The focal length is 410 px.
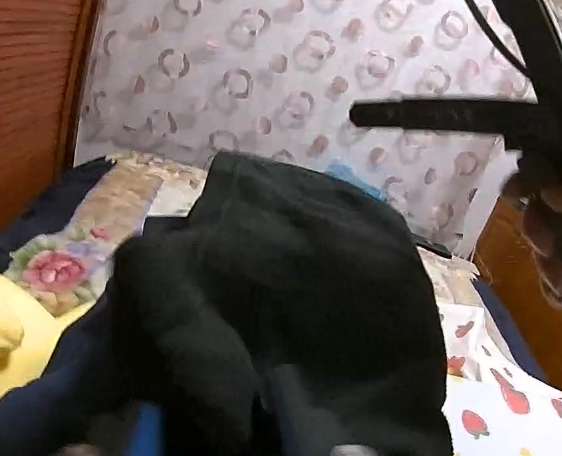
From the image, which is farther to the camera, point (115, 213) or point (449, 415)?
point (115, 213)

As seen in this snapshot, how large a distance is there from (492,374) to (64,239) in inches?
32.40

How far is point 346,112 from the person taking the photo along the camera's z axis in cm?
193.2

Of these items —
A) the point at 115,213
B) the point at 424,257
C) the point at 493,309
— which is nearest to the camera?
the point at 115,213

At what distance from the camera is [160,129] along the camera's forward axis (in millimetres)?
1921

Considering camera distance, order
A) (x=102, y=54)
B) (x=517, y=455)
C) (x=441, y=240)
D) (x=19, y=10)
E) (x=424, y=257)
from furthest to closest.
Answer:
1. (x=441, y=240)
2. (x=102, y=54)
3. (x=424, y=257)
4. (x=19, y=10)
5. (x=517, y=455)

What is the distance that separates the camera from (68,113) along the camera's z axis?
3.223 feet

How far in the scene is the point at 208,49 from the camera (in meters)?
1.78

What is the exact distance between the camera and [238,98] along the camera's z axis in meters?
1.88

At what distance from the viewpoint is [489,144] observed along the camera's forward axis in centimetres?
196.9

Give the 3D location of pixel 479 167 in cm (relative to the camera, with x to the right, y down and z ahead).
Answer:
(106.7, -34.5, 201.8)

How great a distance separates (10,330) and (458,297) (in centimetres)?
122.0

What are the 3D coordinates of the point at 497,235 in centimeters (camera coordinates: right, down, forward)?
(121.7, 0.6, 208.8)

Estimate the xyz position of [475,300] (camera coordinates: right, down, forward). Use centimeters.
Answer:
(65.3, 21.9, 124.9)

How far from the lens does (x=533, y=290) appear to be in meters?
1.69

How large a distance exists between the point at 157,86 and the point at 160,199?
1.04 m

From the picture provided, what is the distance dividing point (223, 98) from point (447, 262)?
4.006 ft

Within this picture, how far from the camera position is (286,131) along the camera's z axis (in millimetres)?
1957

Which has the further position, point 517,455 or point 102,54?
point 102,54

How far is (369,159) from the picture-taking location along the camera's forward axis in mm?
2020

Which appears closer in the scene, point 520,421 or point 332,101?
point 520,421

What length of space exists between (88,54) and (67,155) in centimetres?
29.8

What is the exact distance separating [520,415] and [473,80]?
1944 mm
